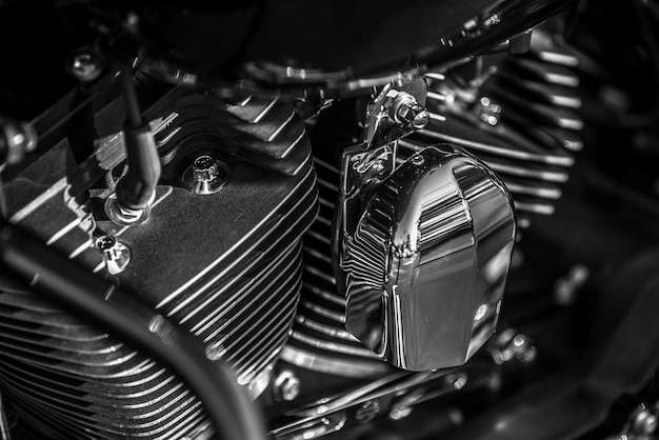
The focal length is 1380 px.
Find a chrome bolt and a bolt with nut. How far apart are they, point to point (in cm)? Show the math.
Chrome bolt: at (206, 175), depth ≈ 73.3 cm
Bolt with nut: at (114, 254), depth ≈ 70.2 cm
Gap in the image plane ≈ 6.1 cm
Depth gap = 73.3 − 70.2 = 3.1 cm
Straight-line distance = √(gap in the image plane² + depth gap²) = √(6.1² + 3.1²) = 6.8 cm
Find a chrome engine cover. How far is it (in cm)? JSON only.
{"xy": [425, 258], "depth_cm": 74.3}
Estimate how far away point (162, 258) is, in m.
0.72
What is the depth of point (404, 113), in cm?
73.6
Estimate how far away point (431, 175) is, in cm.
74.2
